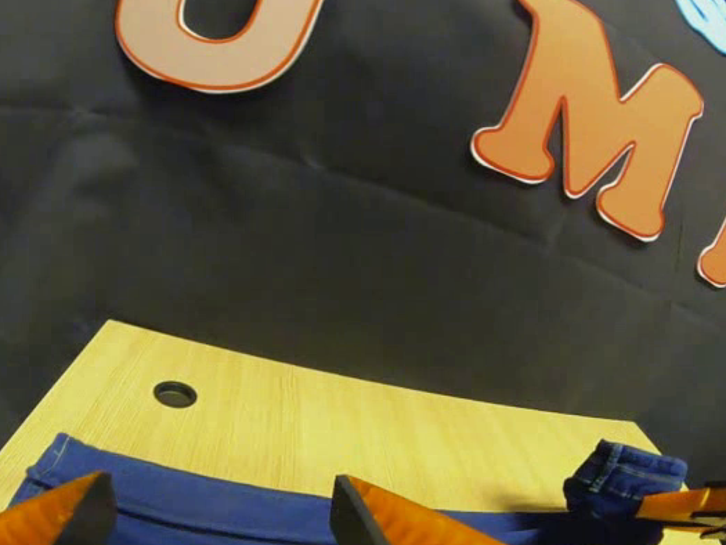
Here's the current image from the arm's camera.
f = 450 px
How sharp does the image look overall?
The image looks somewhat soft, with little fine detail in the dark backdrop.

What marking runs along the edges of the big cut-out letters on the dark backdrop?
The letters have a darker orange-red outline just inside a thin white border.

Tell me if the wooden table seen at (340, 428) is nearer to the camera than 90 cm. Write 1 for yes and 0 for no.
1

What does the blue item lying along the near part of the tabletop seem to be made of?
Denim or similar fabric

